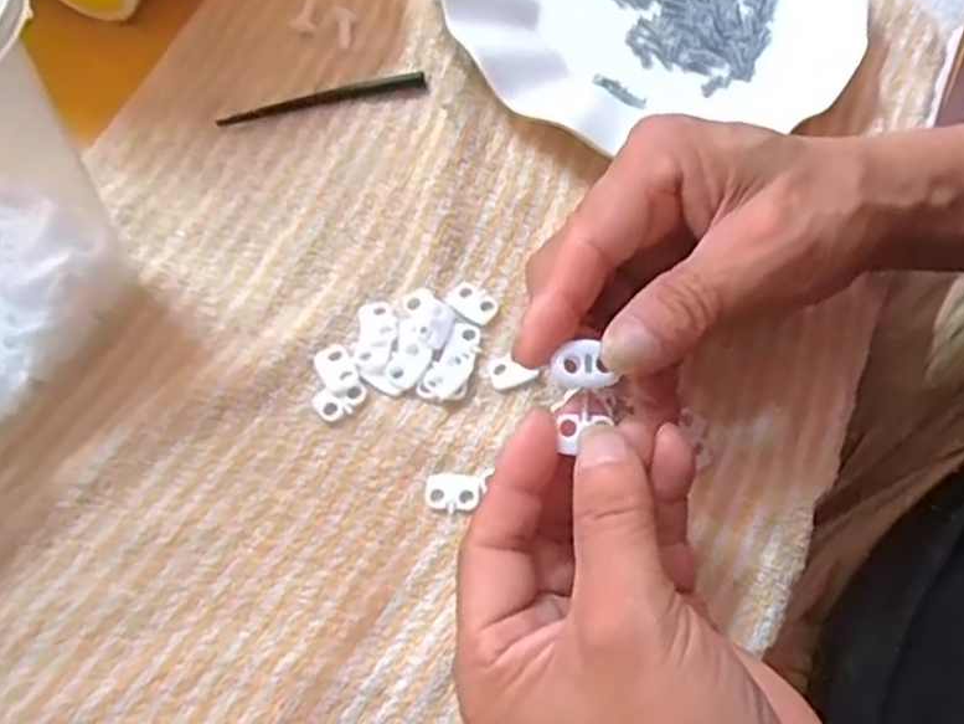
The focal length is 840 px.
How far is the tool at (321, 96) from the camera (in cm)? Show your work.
Edge pixels: (217, 120), (426, 79)
Real size across the view ≈ 8.9 cm
Size in pixels = sqrt((426 - 217)^2 + (120 - 79)^2) = 213 px
Distance from the camera = focal length * real size / size in pixels = 840 * 8.9 / 213 = 35.1 cm
